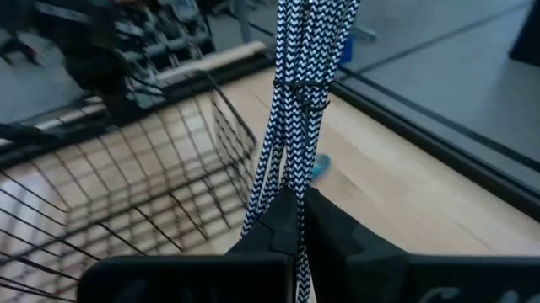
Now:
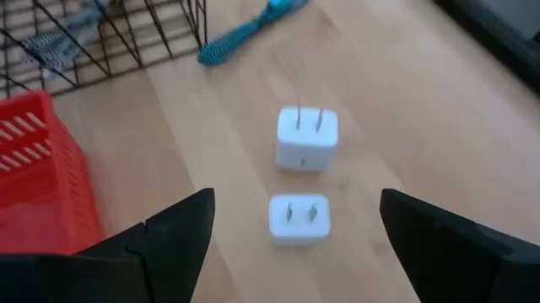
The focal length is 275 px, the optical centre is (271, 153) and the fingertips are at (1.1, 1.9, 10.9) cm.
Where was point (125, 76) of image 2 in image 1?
[194, 249]
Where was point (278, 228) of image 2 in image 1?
out of view
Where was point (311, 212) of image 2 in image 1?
out of view
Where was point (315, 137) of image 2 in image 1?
out of view
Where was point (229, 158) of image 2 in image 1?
out of view
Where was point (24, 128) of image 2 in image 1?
out of view
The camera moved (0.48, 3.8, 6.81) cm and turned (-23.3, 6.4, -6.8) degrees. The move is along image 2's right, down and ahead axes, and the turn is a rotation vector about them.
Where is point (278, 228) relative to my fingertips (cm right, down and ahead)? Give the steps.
In image 1: out of view, so can't triangulate
Depth by eye ≈ 14.9 cm
Right of the camera = (x - centre x) * depth / focal length = (278 - 271) * 14.9 / 275 = 0.4 cm
Down from the camera = (y - centre y) * depth / focal length = (228 - 153) * 14.9 / 275 = 4.1 cm
Offset = (right, down, depth) - fingertips = (0.4, 4.1, 14.9) - (1.1, 1.9, 10.9) = (-0.7, 2.2, 4.0) cm
Between the fingers? no
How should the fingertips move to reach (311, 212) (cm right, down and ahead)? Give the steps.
In image 1: out of view, so can't triangulate
Depth by eye ≈ 15.2 cm
Right of the camera = (x - centre x) * depth / focal length = (311 - 271) * 15.2 / 275 = 2.2 cm
Down from the camera = (y - centre y) * depth / focal length = (212 - 153) * 15.2 / 275 = 3.3 cm
Offset = (right, down, depth) - fingertips = (2.2, 3.3, 15.2) - (1.1, 1.9, 10.9) = (1.1, 1.4, 4.3) cm
Between the fingers? no
